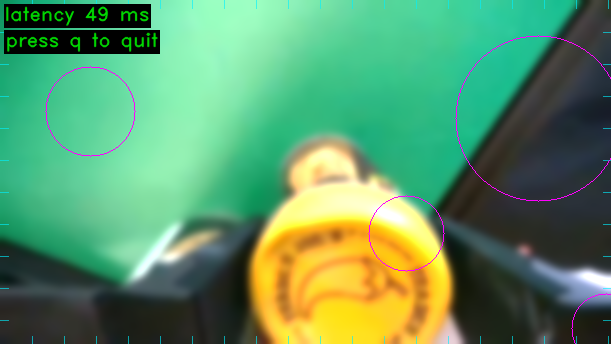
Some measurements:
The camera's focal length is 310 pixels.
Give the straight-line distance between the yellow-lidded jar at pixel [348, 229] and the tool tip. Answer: roughly 4.2 cm
